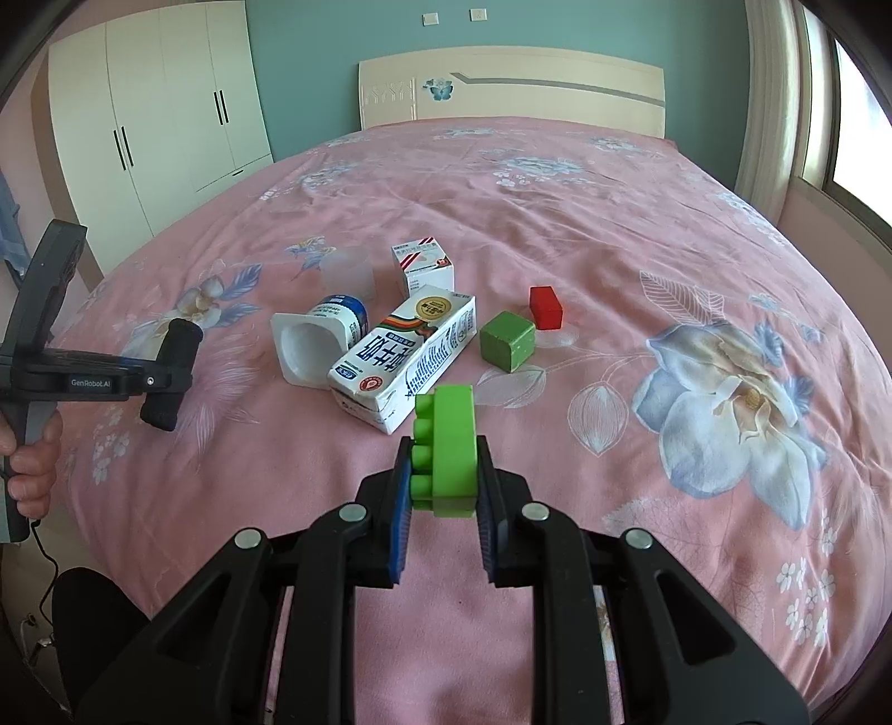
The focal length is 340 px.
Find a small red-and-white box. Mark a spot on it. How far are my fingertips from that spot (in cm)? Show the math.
Where the fingertips would meet: at (445, 459), depth ≈ 12.9 cm
Small red-and-white box: at (426, 267), depth ≈ 28.9 cm
Forward = object depth - fingertip depth = 28.9 - 12.9 = 16.0 cm
Right of the fingertips ≈ -1.5 cm
Down from the fingertips ≈ -12.1 cm
Straight-line distance = √(forward² + right² + down²) = √(16.0² + (-1.5)² + (-12.1)²) = 20.1 cm
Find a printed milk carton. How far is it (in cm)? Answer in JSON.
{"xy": [403, 357], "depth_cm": 22.2}
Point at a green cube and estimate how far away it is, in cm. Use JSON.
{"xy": [507, 340], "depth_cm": 23.1}
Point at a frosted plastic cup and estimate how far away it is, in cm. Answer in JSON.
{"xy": [346, 271], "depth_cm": 28.6}
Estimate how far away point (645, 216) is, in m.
0.457
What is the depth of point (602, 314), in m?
0.282
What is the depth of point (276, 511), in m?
0.174
